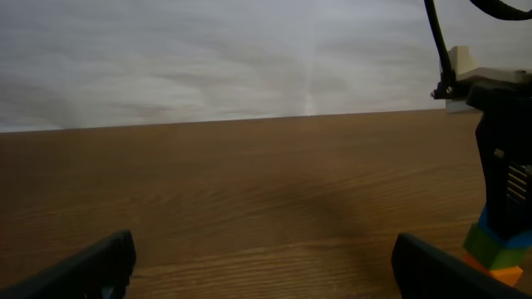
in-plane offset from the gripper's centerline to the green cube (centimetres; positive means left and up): (-18.2, -9.7)
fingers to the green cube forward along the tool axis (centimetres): 9.4
